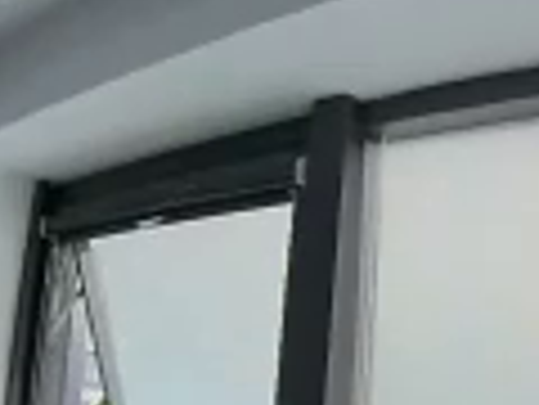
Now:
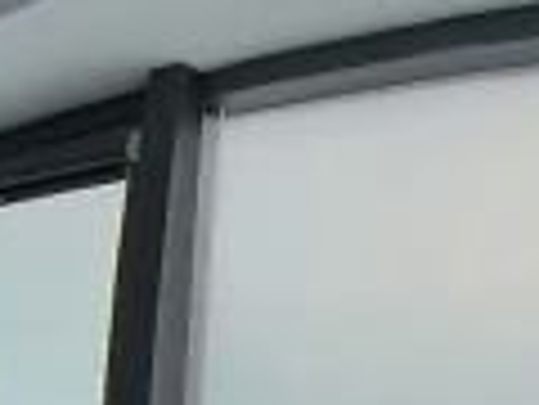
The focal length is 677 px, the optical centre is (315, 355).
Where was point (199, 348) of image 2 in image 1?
[363, 362]
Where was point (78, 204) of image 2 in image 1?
[236, 225]
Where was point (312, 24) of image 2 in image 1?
[472, 60]
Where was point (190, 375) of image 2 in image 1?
[355, 387]
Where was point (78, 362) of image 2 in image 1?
[232, 372]
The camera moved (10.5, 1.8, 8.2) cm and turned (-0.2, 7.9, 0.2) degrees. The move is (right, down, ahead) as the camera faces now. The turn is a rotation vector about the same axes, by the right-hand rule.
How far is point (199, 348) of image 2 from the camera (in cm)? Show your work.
In image 1: (363, 362)
Lens distortion: small
Without the rotation = (363, 362) rotated by (0.2, -7.9, -0.2) degrees = (270, 360)
Disparity in x = 270 - 199 = 71 px
Pixels from centre = 270 - 315 = -45 px
Depth = (focal length · move right - pixels from centre · move ahead) / disparity = (677 · 10.5 - (-45) · 8.2) / 71 = (7108.5 - (-369)) / 71 = 7477.5 / 71 = 105.3 cm
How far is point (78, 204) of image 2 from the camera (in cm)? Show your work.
In image 1: (236, 225)
Lens distortion: too large to triangulate
Estimated depth ≈ 127.1 cm
